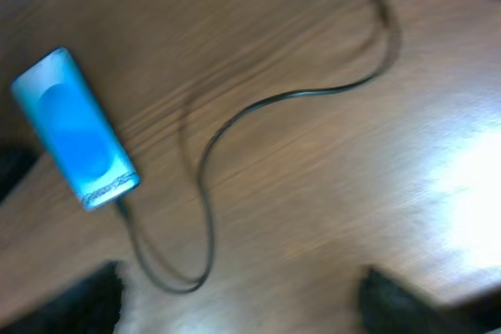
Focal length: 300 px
From one end to the other, the phone at pixel (x=51, y=92) is roughly 15.6 centimeters.
Seen from the camera, the phone at pixel (x=51, y=92) lies at a depth of 30.6 centimeters.
